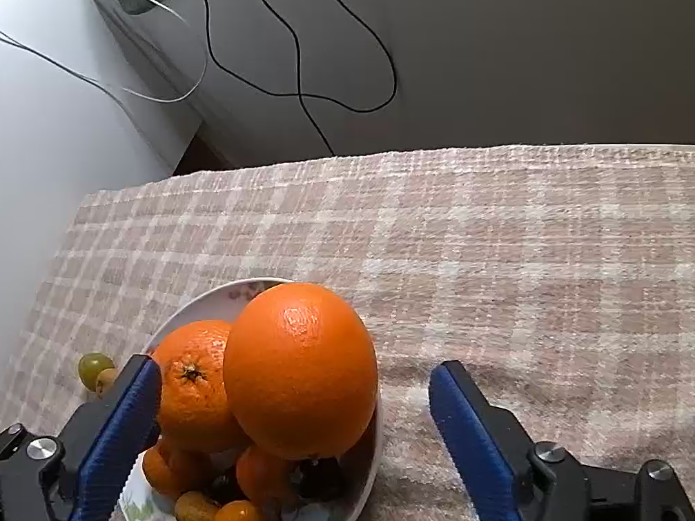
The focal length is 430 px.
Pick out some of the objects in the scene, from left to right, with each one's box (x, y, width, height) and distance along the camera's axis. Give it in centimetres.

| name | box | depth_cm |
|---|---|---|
| green round fruit | [78, 352, 37, 40] | 31.1 |
| orange fruit | [151, 320, 95, 133] | 18.5 |
| orange fruit | [224, 283, 154, 177] | 14.5 |
| orange fruit | [235, 444, 62, 62] | 17.5 |

